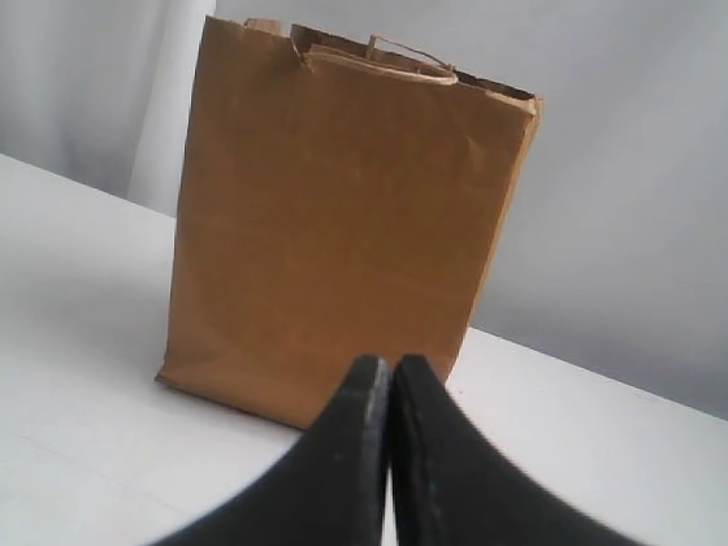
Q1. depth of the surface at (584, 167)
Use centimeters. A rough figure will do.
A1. 71

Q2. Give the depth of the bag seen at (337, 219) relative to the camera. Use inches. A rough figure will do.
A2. 16

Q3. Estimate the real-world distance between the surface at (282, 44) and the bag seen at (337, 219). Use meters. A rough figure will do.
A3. 0.11

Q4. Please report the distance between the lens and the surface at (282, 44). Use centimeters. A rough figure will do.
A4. 38

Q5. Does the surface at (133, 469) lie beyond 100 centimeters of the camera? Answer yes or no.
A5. no

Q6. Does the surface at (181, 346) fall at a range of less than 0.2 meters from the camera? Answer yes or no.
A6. no

